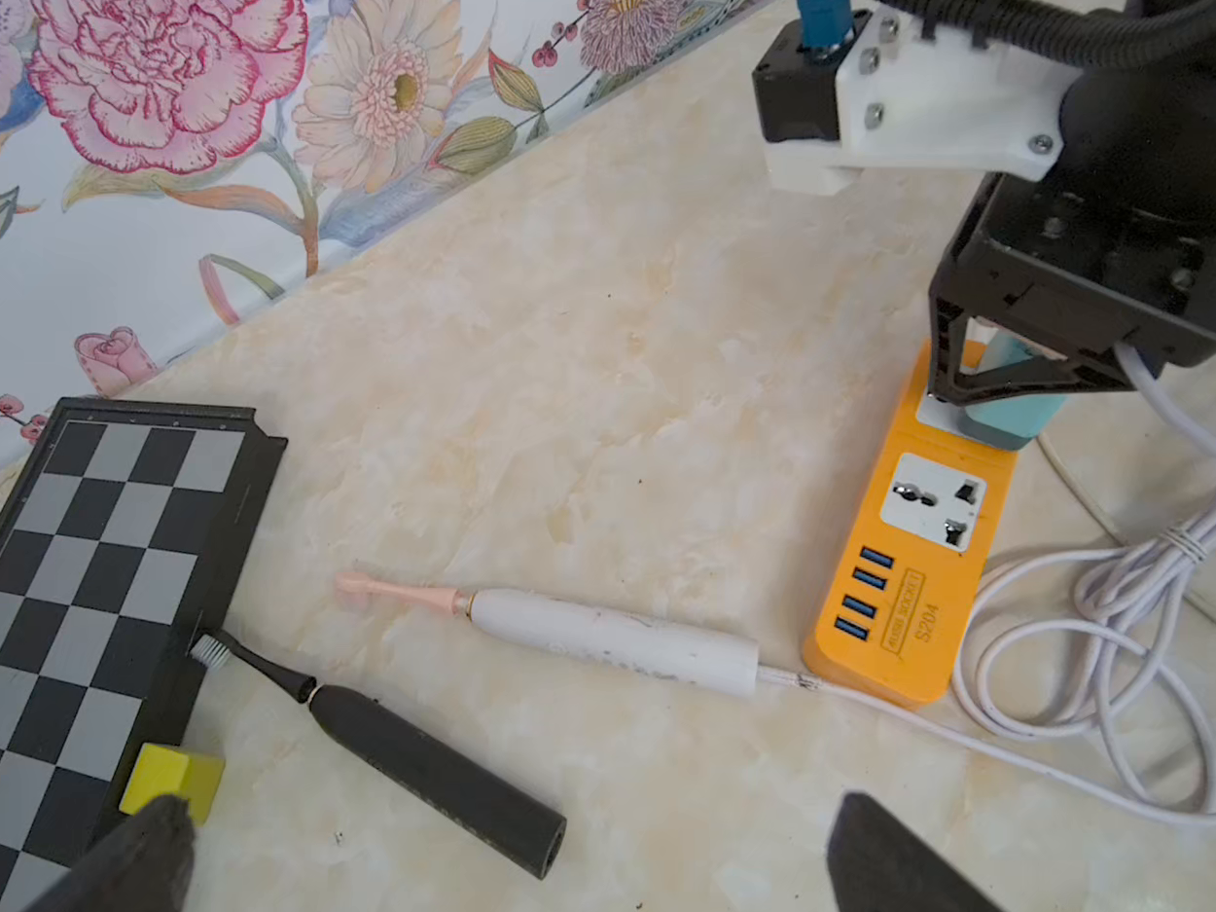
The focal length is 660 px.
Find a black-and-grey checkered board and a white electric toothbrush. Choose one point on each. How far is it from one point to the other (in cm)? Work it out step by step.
Black-and-grey checkered board: at (44, 653), depth ≈ 35.3 cm
White electric toothbrush: at (608, 638), depth ≈ 29.6 cm
Gap across the image ≈ 29.6 cm
Depth gap = 35.3 - 29.6 = 5.7 cm
Total distance = √(gap across the image² + depth gap²) = √(29.6² + 5.7²) = 30.1 cm
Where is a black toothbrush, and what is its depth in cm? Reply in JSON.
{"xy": [437, 775], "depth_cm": 29.1}
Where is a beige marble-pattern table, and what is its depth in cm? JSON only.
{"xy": [600, 348], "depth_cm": 39.0}
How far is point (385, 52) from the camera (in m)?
0.417
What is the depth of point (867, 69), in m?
0.190
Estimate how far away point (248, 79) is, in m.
0.393
